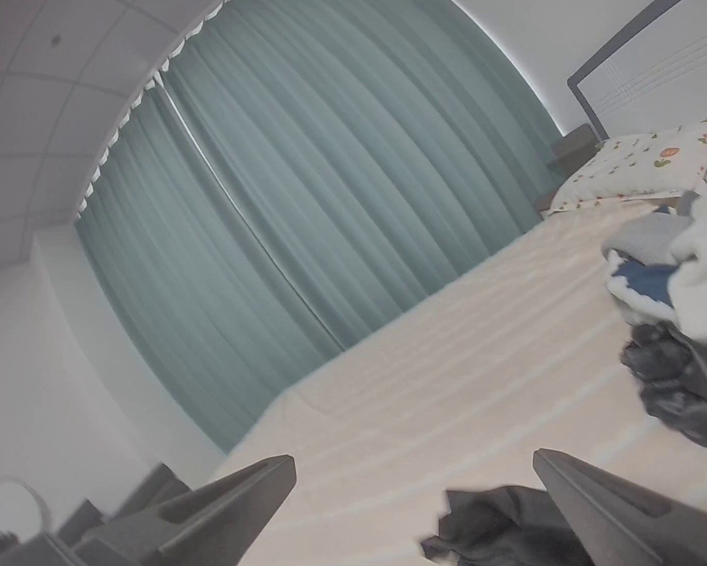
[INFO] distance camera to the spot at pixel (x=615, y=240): 0.259 m.
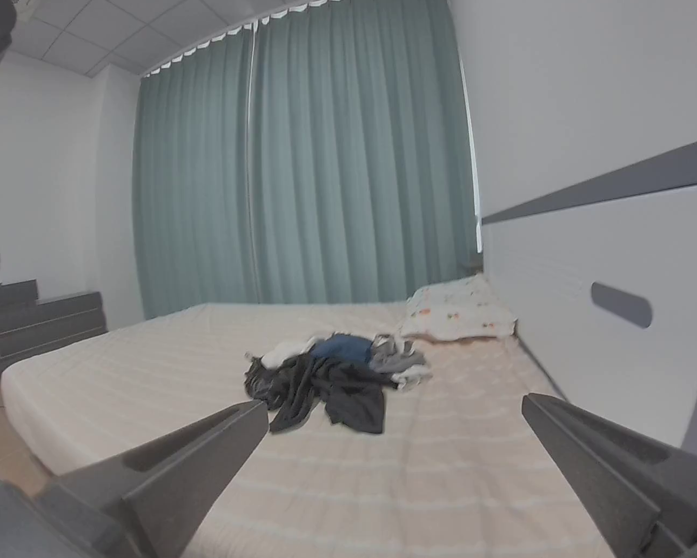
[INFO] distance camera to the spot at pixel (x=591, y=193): 0.340 m.
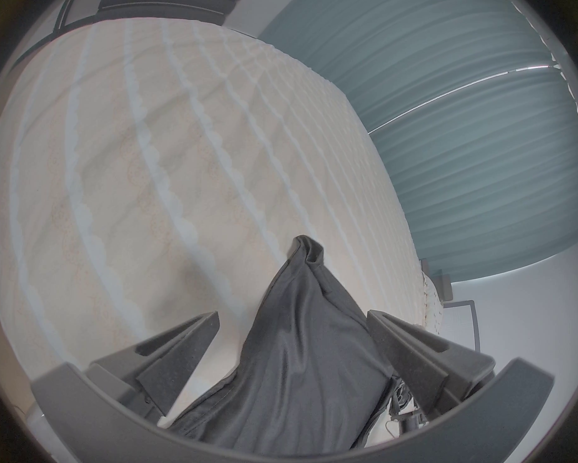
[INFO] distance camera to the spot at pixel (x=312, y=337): 0.182 m.
